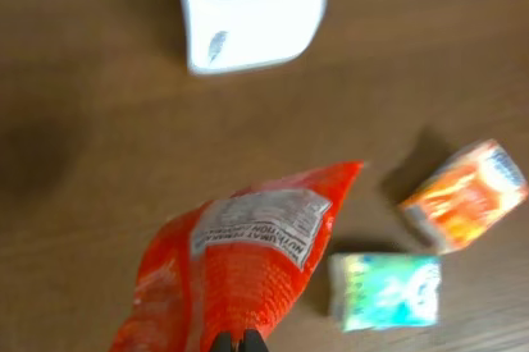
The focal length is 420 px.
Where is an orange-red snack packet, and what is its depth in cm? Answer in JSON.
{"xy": [475, 190], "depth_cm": 30.7}
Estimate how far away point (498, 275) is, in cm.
33.8
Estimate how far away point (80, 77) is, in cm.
29.8
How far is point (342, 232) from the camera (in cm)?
32.0
